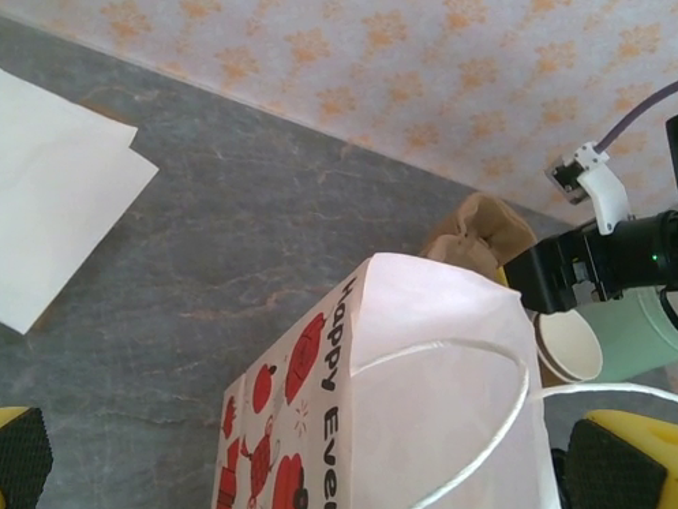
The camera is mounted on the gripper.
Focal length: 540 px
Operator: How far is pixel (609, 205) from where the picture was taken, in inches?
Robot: 17.7 inches
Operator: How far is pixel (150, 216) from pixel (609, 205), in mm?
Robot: 425 millimetres
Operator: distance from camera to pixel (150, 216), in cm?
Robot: 54.3 centimetres
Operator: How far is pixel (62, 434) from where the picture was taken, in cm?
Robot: 40.9 centimetres
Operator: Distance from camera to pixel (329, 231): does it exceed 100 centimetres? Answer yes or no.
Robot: no
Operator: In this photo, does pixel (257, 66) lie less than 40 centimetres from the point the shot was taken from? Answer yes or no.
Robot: no
